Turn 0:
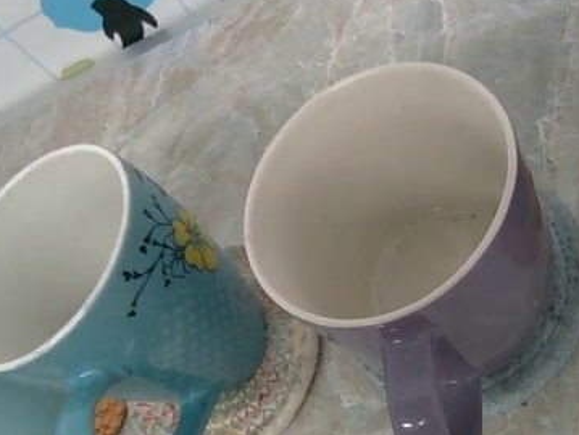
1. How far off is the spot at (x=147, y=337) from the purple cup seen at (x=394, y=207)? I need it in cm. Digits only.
10.5
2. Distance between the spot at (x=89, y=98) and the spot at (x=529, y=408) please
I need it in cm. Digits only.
37.3
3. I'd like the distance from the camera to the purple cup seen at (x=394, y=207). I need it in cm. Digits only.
24.8
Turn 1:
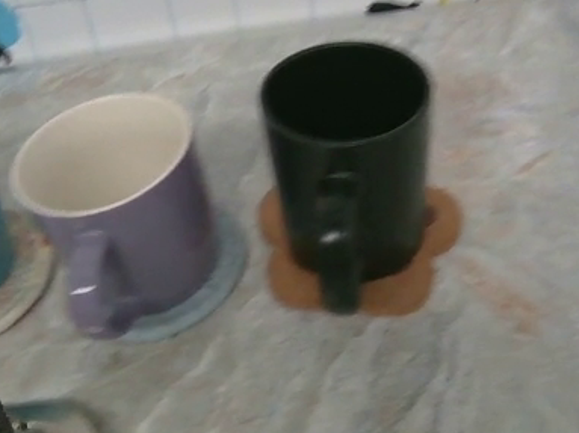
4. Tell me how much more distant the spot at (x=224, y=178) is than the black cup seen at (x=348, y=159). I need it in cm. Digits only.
14.4
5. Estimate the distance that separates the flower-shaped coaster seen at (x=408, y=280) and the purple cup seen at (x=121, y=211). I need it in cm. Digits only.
15.1
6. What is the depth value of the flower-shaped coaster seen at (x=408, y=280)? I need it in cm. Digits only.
31.1
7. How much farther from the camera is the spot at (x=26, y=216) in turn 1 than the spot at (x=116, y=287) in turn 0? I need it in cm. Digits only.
18.8
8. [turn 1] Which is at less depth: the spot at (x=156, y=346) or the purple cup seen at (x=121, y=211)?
purple cup seen at (x=121, y=211)
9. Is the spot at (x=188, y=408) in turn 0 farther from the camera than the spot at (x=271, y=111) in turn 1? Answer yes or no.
No.
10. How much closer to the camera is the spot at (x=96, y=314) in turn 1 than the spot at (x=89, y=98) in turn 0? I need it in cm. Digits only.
22.3
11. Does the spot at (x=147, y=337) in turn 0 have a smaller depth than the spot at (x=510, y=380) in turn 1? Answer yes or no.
Yes.
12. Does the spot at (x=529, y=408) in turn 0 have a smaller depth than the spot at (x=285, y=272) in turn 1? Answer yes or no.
Yes.
